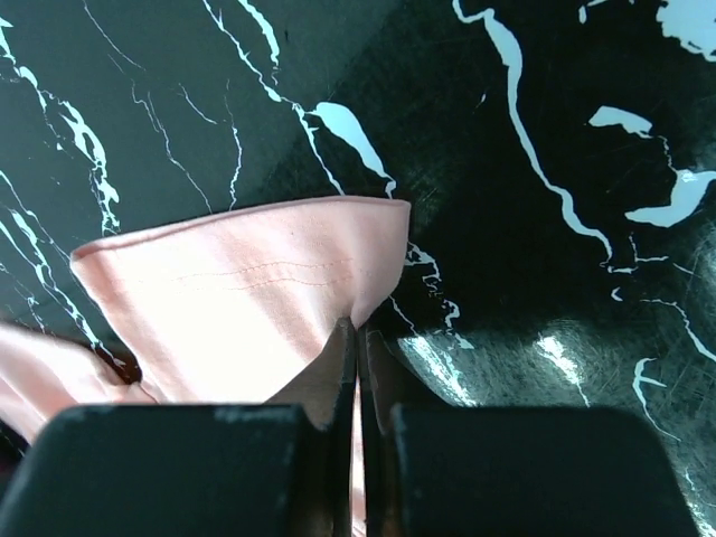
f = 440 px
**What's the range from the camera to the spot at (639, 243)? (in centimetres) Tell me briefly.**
It's roughly 9.8 centimeters from the lens.

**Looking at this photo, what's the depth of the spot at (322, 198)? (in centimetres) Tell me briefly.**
About 13.4 centimeters.

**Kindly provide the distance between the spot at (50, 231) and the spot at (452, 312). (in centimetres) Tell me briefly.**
I get 22.0 centimeters.

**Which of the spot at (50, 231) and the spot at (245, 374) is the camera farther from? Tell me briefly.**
It would be the spot at (50, 231).

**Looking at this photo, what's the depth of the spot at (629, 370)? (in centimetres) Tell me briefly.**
About 11.3 centimeters.

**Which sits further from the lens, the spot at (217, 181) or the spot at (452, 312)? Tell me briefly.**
The more distant is the spot at (217, 181).

